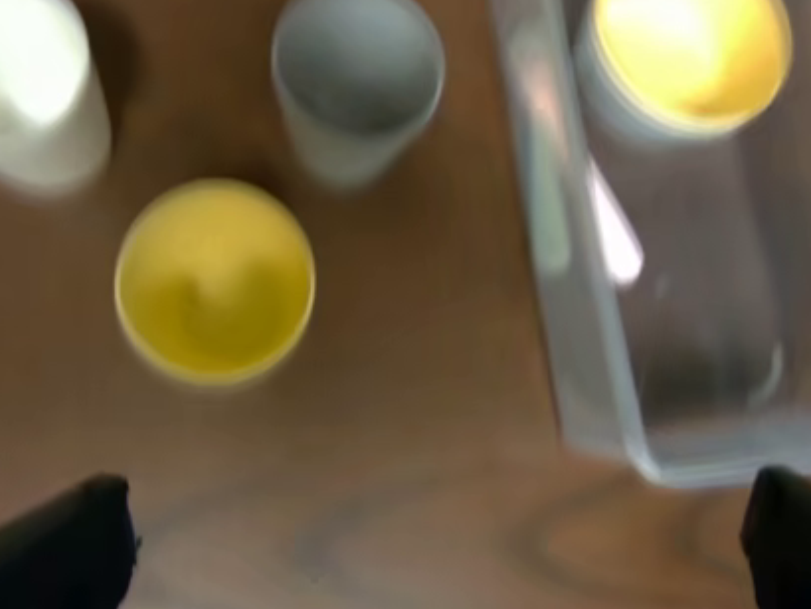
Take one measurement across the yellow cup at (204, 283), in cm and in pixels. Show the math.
Physical span ≈ 7.7 cm
Endpoints: (115, 283), (313, 283)
Span in the image = 313 − 115 = 198 px
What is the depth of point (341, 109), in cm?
36.6
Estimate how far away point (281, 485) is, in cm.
32.3
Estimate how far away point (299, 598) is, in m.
0.313
